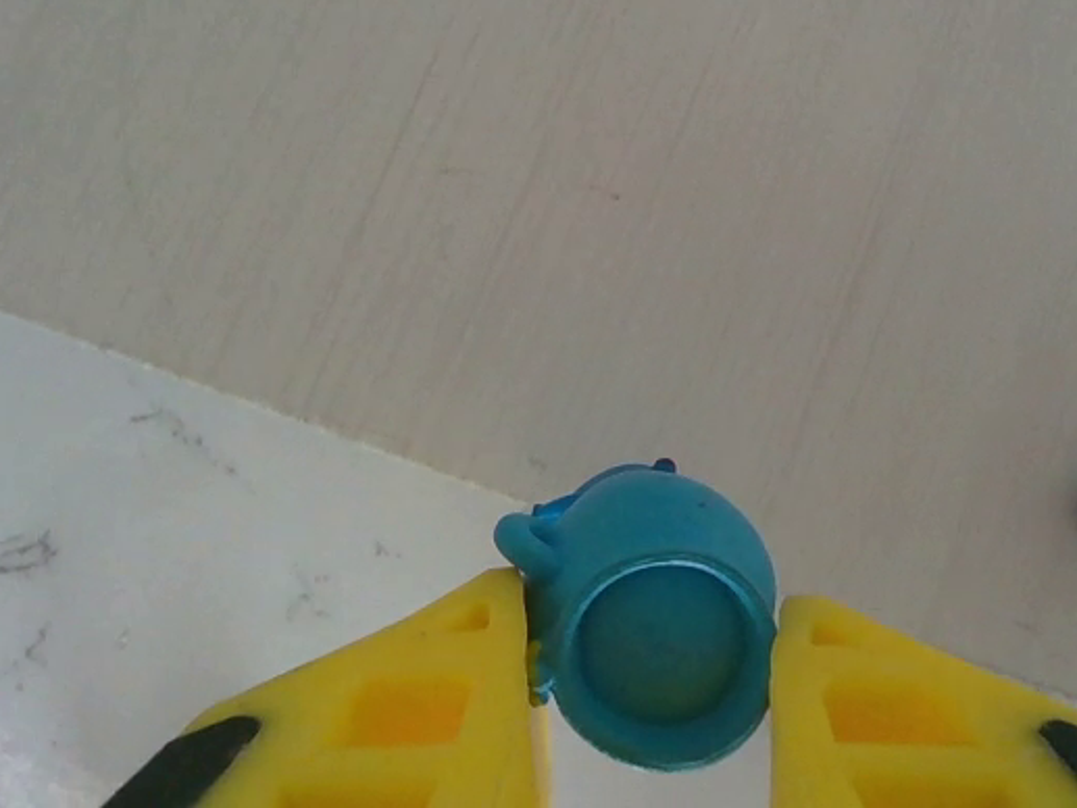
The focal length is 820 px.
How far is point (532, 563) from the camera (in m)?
0.09
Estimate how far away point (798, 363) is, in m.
0.15
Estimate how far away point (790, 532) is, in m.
0.15
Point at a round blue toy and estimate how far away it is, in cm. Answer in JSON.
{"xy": [650, 579], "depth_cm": 8.2}
